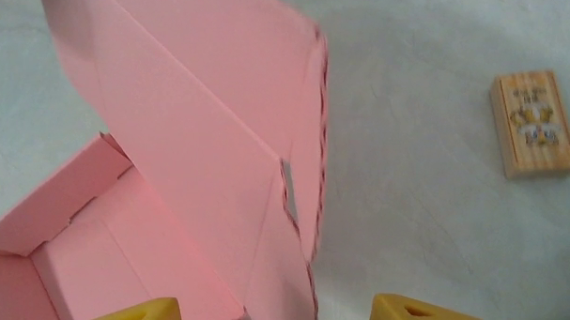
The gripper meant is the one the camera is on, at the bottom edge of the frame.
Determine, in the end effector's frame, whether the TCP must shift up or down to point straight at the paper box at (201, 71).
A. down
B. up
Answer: B. up
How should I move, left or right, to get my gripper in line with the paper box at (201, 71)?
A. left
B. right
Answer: A. left
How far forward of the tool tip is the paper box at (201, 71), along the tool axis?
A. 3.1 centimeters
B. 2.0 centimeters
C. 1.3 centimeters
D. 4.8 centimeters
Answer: D. 4.8 centimeters
